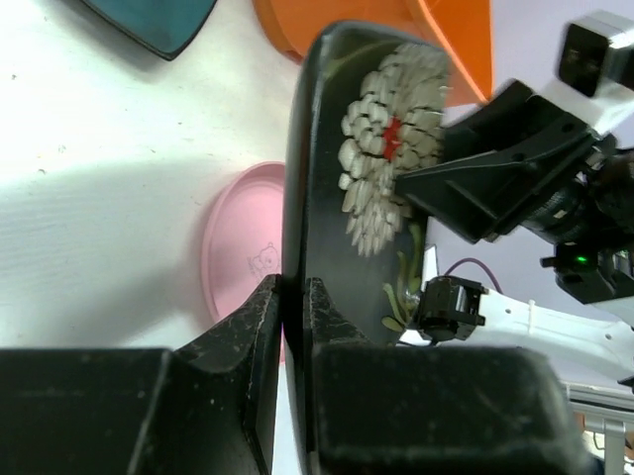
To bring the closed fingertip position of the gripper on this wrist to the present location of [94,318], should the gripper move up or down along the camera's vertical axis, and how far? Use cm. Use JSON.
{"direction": "down", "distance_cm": 3.5}

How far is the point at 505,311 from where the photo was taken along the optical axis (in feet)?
1.682

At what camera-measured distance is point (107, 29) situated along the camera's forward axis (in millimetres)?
269

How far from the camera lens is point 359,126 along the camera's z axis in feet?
0.614

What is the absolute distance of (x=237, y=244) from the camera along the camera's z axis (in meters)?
0.363

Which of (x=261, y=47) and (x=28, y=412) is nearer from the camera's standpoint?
(x=28, y=412)

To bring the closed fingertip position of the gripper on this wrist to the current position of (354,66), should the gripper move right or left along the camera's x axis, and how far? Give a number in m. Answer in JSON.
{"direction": "right", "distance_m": 0.024}

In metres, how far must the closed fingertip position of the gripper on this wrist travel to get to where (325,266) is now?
0.040

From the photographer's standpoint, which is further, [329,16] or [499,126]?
[329,16]

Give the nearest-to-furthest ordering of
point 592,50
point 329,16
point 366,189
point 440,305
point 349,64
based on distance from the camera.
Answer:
point 349,64
point 366,189
point 592,50
point 329,16
point 440,305

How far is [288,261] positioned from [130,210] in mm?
191

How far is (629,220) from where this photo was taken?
288mm

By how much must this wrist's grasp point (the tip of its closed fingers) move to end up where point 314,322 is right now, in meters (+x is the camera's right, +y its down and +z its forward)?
(0.007, 0.003, -0.053)

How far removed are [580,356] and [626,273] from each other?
8.51 inches

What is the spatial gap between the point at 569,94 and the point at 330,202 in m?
0.204

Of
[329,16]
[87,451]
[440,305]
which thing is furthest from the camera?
[440,305]

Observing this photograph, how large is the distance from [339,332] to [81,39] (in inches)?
10.85

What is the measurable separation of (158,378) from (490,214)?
0.269 m

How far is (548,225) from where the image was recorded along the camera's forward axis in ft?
1.000

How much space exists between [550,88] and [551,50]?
0.505m

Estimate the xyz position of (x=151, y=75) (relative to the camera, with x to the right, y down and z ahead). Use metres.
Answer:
(-0.122, -0.127, 0.296)

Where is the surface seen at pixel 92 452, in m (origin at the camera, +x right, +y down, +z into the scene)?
(-0.017, 0.017, 0.031)

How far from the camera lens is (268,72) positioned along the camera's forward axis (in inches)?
16.22

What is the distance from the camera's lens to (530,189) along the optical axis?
252 millimetres

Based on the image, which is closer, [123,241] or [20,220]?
[20,220]

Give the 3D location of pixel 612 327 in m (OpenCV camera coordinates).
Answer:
(0.387, 0.110, 0.490)

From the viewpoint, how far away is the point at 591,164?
0.243 m
